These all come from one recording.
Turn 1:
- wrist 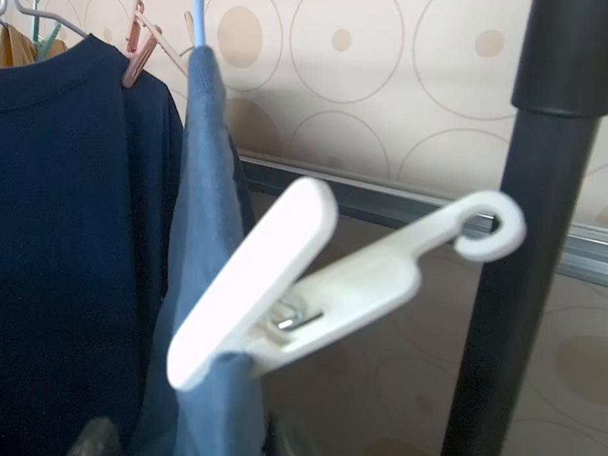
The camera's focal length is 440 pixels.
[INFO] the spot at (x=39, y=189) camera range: 272mm
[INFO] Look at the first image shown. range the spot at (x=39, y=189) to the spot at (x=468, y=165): 331mm
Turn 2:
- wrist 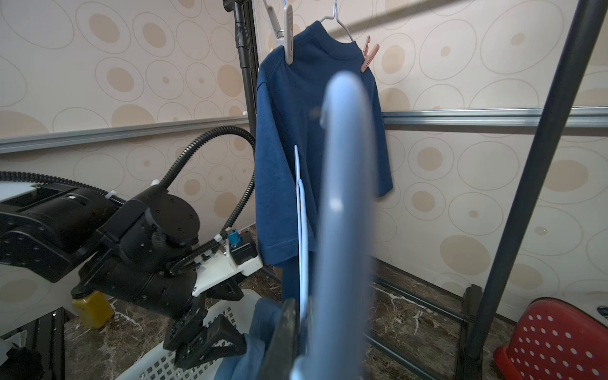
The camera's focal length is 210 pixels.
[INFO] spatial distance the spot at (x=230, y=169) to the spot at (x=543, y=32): 900mm
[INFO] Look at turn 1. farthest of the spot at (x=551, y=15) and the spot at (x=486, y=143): the spot at (x=486, y=143)
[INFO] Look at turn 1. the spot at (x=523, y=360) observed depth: 194mm
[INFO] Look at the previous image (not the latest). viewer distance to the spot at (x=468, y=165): 392mm
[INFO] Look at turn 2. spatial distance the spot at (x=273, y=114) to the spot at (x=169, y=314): 259mm
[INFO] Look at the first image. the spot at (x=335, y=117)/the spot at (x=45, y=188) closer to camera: the spot at (x=45, y=188)
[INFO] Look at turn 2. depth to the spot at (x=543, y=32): 360mm
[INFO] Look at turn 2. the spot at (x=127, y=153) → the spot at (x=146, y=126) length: 93mm
